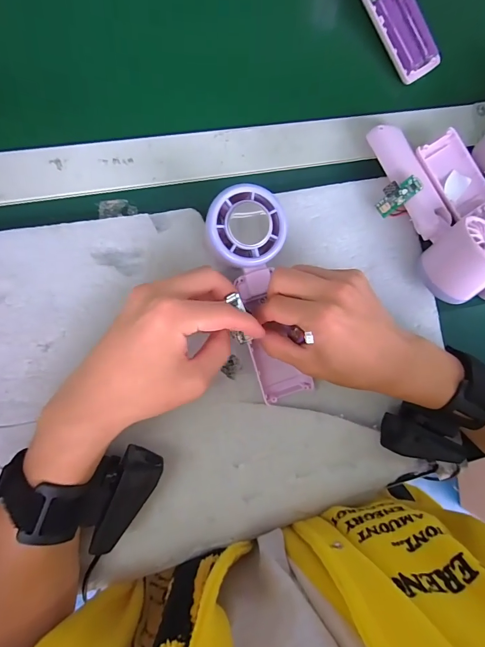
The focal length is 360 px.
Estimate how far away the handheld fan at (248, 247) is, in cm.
27.6
